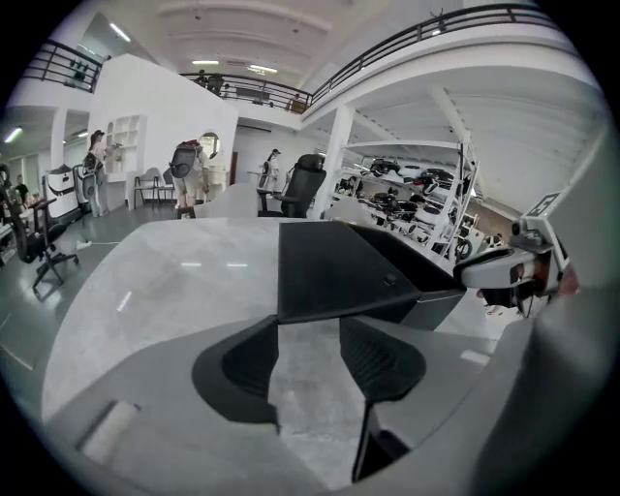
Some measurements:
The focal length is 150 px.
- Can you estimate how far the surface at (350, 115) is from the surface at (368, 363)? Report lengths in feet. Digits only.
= 10.7
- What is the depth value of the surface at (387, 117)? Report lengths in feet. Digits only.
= 7.5
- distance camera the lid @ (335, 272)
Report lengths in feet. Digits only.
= 0.4
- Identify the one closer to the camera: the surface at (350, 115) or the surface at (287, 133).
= surface at (350, 115)
